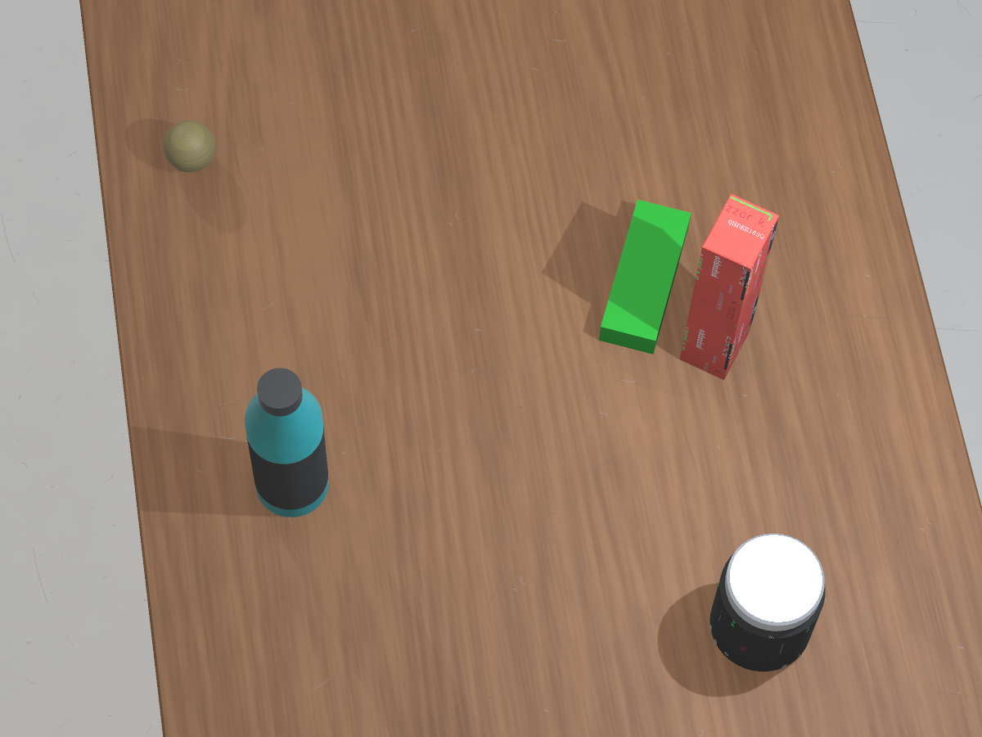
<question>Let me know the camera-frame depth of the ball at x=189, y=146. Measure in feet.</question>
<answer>About 6.4 ft.</answer>
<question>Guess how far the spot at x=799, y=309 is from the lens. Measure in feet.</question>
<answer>About 6.4 ft.</answer>
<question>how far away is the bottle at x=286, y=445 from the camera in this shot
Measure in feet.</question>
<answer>About 5.8 ft.</answer>
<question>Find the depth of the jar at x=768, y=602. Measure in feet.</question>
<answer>About 5.7 ft.</answer>
